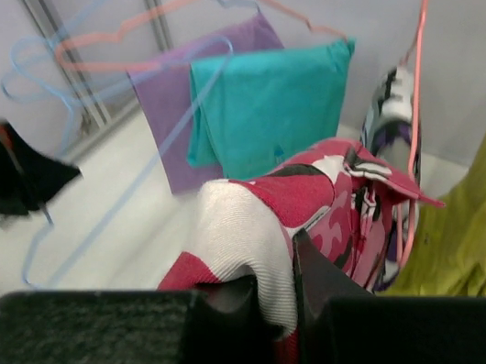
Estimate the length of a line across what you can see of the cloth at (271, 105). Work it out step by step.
Real size ≈ 17.1 cm
Opposite edges: (263, 51), (280, 158)
Size in the image = √((280 − 263)² + (158 − 51)²) = 108 px
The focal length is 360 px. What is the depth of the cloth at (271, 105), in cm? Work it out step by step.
Depth = focal length × real size ÷ size in the image = 360 × 17.1 ÷ 108 = 57.0 cm
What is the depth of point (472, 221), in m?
0.365
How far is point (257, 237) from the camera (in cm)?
9.6
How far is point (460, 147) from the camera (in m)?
0.769
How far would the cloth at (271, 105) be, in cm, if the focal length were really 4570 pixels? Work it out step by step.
Depth = focal length × real size ÷ size in the image = 4570 × 17.1 ÷ 108 = 723.6 cm
